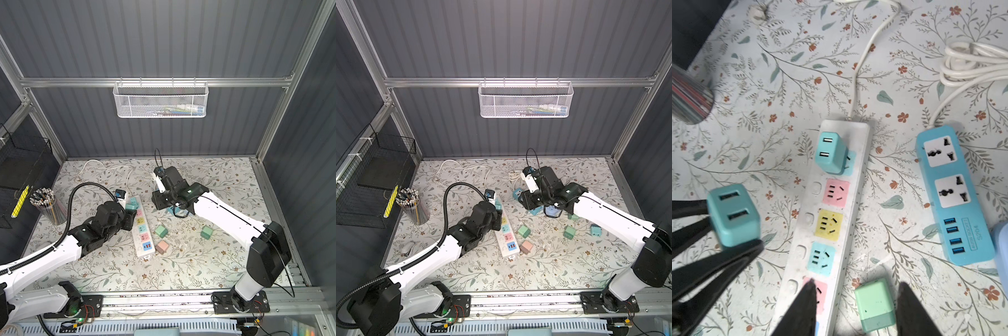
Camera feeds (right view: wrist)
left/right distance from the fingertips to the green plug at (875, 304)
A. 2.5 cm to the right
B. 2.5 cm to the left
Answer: A
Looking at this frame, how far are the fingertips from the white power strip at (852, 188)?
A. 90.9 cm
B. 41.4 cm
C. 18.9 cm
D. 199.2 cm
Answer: C
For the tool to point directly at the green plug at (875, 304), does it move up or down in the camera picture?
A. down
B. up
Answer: A
